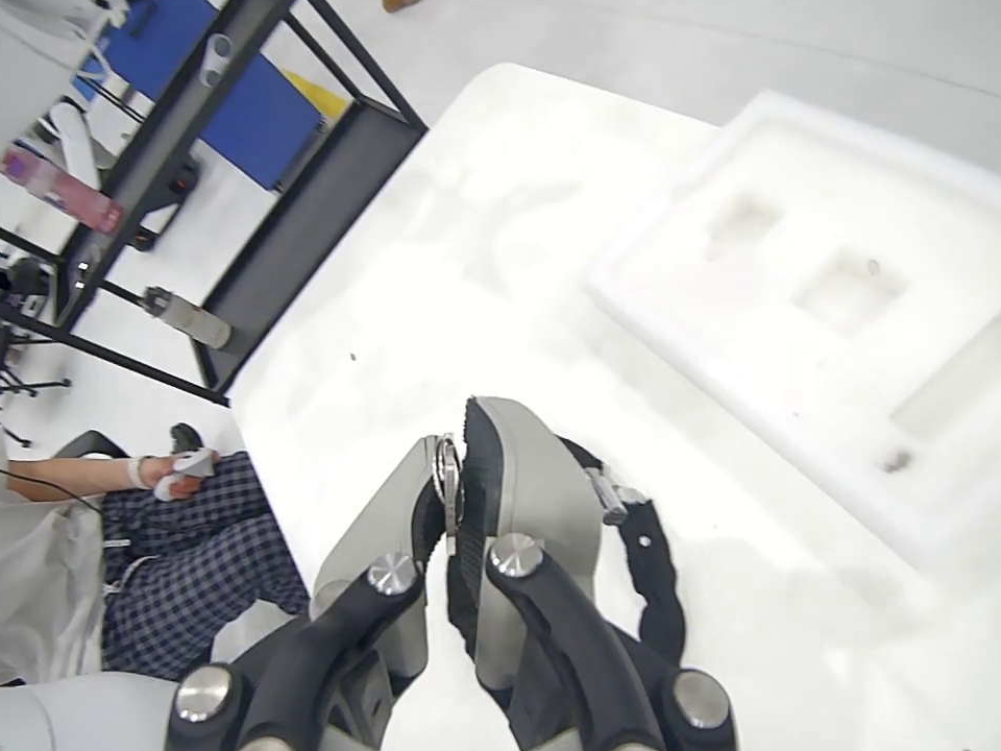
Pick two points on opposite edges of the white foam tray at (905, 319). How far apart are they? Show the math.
True span ≈ 21.4 cm
Edge pixels: (765, 439), (985, 173)
Apparent span = sqrt((985 - 765)^2 + (439 - 173)^2) = 345 px
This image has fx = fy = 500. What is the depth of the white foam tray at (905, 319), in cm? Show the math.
Distance from the camera = focal length * true span / apparent span = 500 * 21.4 / 345 = 31.0 cm
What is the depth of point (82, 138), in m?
2.281
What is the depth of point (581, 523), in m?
0.101
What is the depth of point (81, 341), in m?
0.944
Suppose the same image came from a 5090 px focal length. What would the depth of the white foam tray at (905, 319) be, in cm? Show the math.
Distance from the camera = focal length * true span / apparent span = 5090 * 21.4 / 345 = 315.7 cm
